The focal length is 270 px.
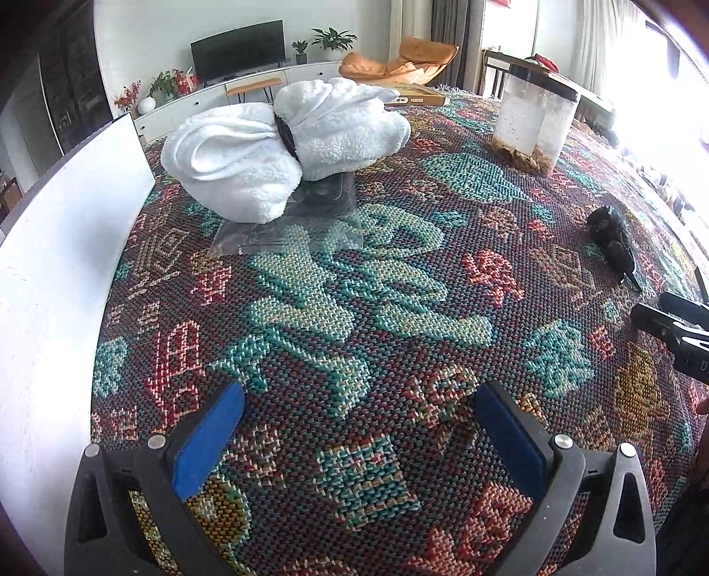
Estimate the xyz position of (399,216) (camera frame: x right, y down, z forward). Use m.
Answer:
(0.027, -0.058, 0.174)

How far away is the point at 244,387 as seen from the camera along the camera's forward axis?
0.359ft

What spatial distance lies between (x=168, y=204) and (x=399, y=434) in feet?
0.846

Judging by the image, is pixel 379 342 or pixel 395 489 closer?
pixel 395 489

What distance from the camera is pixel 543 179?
229 millimetres

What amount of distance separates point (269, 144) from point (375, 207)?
85mm

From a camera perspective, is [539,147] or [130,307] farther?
[539,147]

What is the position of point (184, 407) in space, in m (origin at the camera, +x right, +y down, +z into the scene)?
(-0.081, 0.048, 0.102)

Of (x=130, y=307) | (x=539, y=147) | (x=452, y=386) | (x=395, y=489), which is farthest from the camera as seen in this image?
(x=539, y=147)

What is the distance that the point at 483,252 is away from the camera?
15.7 cm

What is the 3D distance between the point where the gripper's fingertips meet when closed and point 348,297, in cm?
3.9

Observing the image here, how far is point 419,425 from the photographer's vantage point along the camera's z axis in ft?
0.331

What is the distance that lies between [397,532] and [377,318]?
0.317ft

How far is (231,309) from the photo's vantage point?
5.24 inches

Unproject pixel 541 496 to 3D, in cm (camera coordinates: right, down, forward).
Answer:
(4.6, 4.8, 4.3)

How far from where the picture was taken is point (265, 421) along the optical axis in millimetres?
101

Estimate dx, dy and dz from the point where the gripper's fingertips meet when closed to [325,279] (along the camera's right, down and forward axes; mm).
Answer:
(-17, -47, 12)

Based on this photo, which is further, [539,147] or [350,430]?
[539,147]

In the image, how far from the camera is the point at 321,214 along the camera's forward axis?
0.566 ft

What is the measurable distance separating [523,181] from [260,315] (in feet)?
0.868

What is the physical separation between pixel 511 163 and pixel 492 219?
131 millimetres

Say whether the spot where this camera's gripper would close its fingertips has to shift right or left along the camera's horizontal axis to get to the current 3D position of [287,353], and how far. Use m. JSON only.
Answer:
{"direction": "left", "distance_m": 0.032}

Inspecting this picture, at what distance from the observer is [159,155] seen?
0.289 meters

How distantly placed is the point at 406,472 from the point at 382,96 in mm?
196

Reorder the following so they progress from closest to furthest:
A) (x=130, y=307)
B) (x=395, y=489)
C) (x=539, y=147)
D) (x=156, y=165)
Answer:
(x=395, y=489), (x=130, y=307), (x=539, y=147), (x=156, y=165)

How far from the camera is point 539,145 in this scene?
0.204 meters

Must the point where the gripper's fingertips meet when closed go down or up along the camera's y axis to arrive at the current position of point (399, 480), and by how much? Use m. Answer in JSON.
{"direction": "down", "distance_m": 0.033}
